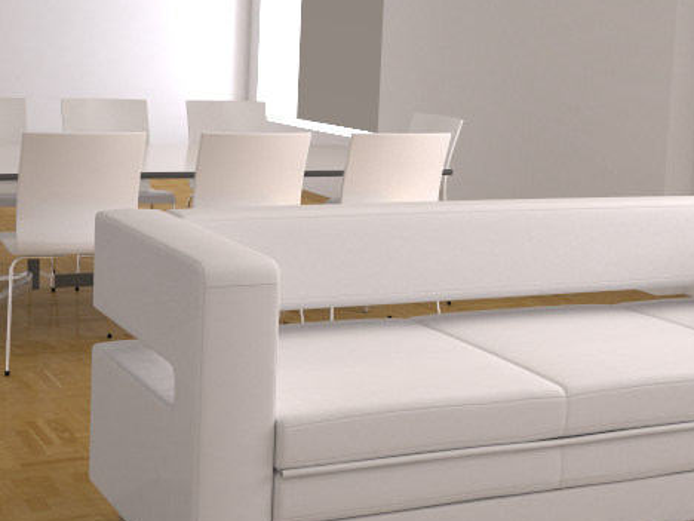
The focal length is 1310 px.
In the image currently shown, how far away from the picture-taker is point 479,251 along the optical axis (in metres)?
3.77

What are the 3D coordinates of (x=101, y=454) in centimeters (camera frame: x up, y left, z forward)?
(-50, 63, 341)

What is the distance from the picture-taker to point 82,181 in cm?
494

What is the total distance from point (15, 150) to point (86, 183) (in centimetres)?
130

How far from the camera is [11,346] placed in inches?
212

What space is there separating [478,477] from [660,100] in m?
4.35

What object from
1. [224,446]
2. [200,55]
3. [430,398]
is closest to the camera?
[224,446]

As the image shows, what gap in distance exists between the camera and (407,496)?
3.03 metres

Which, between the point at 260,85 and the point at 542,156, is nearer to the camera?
the point at 542,156

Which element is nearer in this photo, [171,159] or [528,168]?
[171,159]

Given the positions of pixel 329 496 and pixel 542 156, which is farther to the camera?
pixel 542 156

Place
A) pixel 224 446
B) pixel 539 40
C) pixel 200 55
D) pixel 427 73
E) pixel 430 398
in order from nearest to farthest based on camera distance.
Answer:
pixel 224 446, pixel 430 398, pixel 539 40, pixel 427 73, pixel 200 55

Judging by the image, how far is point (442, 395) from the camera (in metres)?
3.05

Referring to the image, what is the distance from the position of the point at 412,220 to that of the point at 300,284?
390 millimetres

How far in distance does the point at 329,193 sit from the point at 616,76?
369 centimetres

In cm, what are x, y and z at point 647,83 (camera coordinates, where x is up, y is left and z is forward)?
(95, -162, 710)

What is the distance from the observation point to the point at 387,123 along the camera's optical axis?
31.8ft

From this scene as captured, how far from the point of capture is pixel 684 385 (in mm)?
3350

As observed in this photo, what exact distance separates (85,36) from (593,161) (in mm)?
5413

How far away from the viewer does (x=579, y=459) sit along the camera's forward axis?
128 inches

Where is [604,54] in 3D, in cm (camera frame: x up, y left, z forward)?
(117, -145, 741)

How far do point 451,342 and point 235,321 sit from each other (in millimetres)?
949

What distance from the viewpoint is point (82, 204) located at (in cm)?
497
